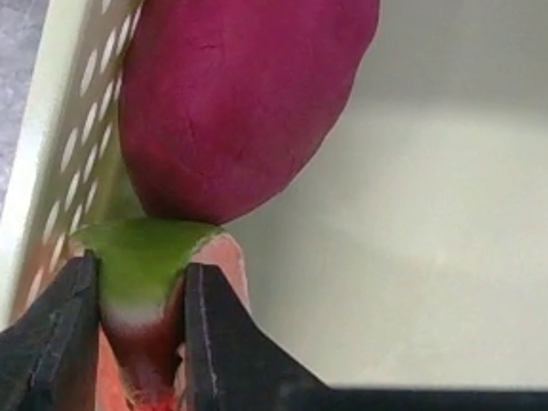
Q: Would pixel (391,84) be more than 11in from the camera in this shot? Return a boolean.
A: False
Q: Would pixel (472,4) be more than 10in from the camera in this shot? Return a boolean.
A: False
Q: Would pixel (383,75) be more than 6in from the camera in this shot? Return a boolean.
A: True
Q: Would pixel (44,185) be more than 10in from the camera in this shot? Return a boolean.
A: False
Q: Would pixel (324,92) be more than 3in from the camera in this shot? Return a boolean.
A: True
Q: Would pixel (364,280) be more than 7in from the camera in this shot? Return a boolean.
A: True
